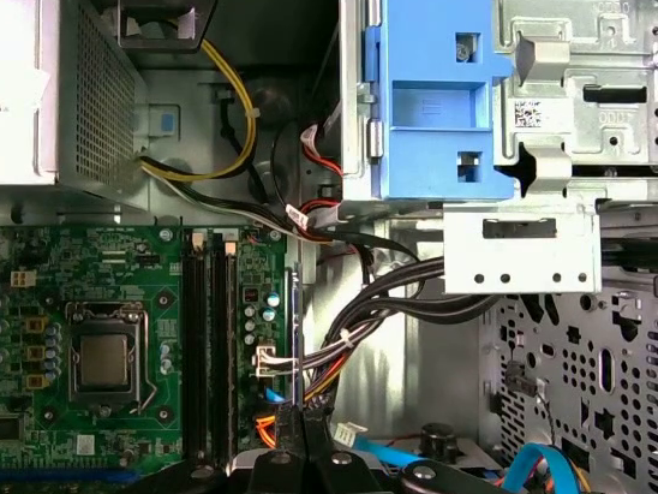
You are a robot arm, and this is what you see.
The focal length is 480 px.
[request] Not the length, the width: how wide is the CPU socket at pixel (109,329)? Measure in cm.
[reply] 4.6cm
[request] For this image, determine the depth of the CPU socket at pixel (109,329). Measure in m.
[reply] 0.308m
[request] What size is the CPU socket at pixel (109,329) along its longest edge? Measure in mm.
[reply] 65mm
